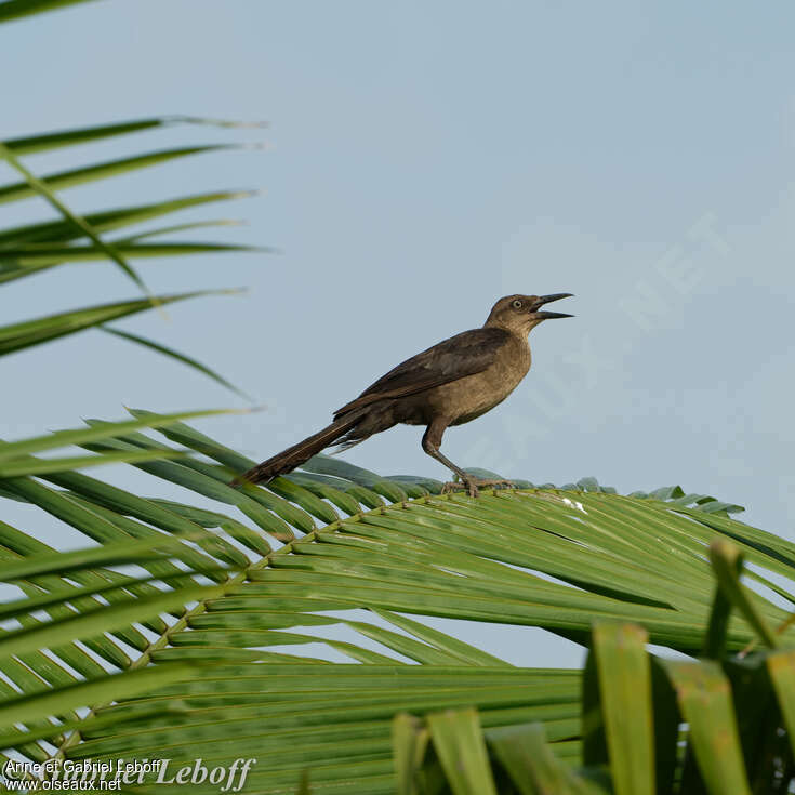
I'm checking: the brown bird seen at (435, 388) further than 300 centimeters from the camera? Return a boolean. false
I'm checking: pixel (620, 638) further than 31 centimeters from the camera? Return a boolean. true
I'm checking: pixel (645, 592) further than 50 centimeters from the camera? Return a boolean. true
